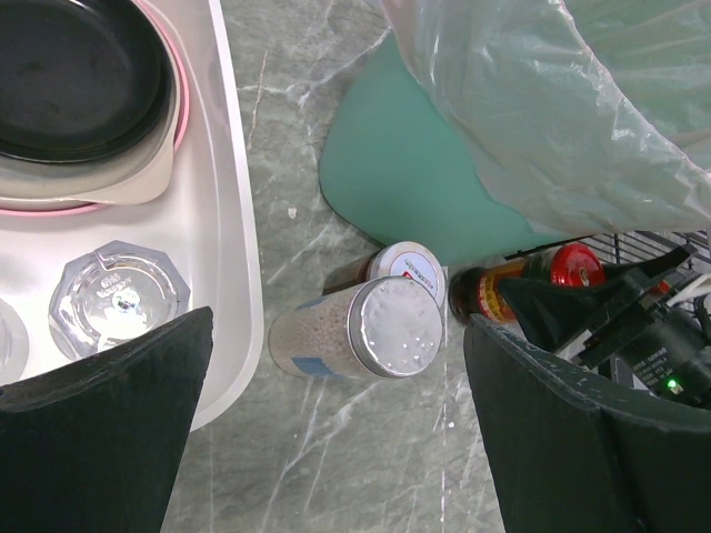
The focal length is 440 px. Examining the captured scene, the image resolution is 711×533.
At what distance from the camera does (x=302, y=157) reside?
1.330 feet

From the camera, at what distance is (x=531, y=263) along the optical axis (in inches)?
14.54

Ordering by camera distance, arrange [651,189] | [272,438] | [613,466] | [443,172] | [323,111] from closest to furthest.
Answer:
[613,466] → [651,189] → [443,172] → [272,438] → [323,111]

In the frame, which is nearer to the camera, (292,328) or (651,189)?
(651,189)

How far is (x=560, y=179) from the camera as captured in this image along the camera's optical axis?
236 millimetres

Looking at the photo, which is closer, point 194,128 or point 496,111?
point 496,111

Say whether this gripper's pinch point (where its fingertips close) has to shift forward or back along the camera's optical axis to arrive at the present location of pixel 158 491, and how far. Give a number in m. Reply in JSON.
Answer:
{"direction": "back", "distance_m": 0.039}

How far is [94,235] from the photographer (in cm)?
30.4

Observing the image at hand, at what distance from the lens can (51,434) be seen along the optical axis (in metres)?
0.072

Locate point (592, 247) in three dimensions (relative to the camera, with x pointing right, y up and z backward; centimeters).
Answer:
(33.4, 3.1, -60.4)

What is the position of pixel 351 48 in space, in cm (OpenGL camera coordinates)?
(-0.3, 23.5, -45.9)

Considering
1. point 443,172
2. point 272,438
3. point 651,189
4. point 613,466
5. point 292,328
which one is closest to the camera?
point 613,466

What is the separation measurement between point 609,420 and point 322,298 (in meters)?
0.241

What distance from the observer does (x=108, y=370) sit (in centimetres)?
9.1

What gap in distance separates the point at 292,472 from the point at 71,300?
0.216 m

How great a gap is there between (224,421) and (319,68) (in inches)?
13.38

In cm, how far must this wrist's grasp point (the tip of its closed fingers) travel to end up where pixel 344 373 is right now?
12.7

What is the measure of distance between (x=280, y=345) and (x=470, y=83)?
223 millimetres

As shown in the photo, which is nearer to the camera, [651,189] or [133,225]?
[651,189]

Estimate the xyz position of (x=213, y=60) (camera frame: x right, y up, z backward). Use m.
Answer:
(-0.098, 0.147, -0.303)

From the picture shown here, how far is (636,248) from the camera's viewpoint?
0.663m

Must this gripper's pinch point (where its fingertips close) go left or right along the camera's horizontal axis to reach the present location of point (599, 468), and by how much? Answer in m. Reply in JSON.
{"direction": "right", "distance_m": 0.043}

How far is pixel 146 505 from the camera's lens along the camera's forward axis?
10.4cm

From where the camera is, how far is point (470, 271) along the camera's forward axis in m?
0.451

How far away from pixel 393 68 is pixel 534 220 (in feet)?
0.447

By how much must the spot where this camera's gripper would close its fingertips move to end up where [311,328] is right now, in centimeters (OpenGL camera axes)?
(-2.2, -2.0, -13.3)

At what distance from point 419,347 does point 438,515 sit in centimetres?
24.8
